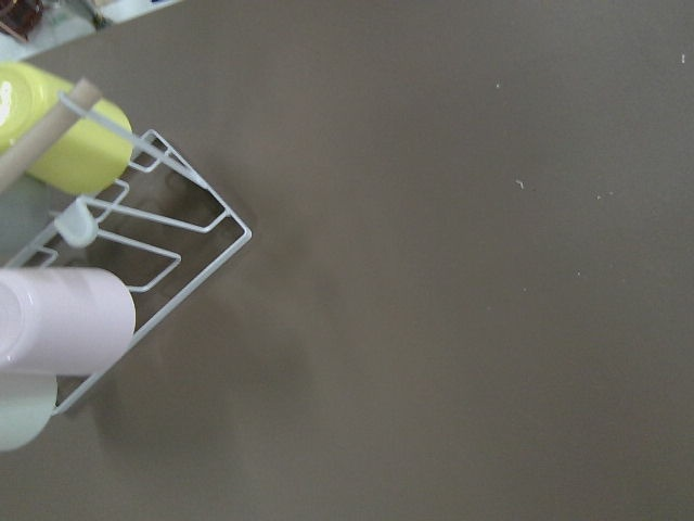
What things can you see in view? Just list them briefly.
A white wire rack, several pastel cups, a wooden bar

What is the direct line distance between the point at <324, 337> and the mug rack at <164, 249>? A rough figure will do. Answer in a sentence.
That's roughly 160 millimetres.

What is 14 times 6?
84

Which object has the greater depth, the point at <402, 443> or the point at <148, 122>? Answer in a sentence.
It's the point at <148, 122>.

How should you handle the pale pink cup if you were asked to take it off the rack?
Grip it gently but firmly and ease it off slowly so it doesn't knock the cups beside it.

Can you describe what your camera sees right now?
I'm looking down at a plain brownish-grey surface that is mostly empty, with a few tiny pale specks on it. On the left is a white wire rack with a wooden bar, holding cups in yellow, pale pink and whitish colours. A bit of clutter shows in the top left corner.

